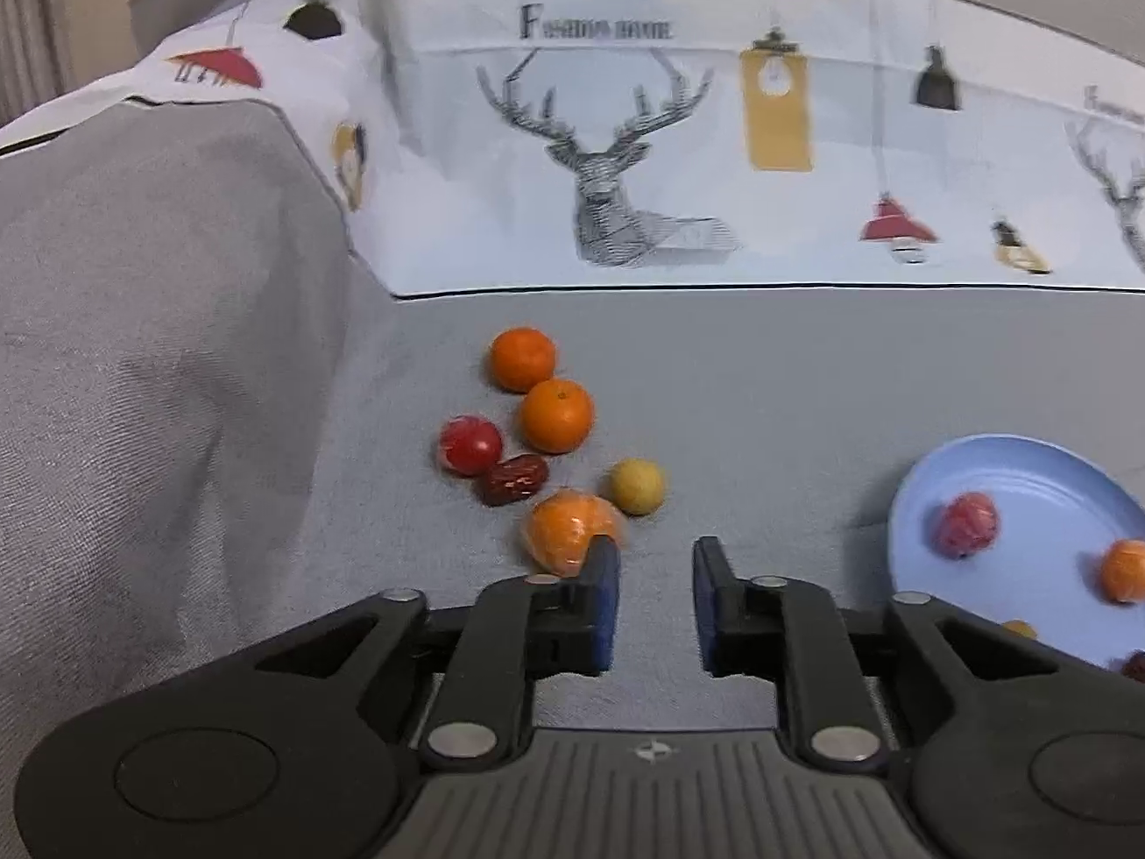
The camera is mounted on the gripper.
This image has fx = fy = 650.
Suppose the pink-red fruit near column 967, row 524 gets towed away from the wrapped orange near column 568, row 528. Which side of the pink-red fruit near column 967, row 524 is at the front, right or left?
right
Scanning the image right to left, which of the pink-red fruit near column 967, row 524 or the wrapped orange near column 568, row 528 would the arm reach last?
the wrapped orange
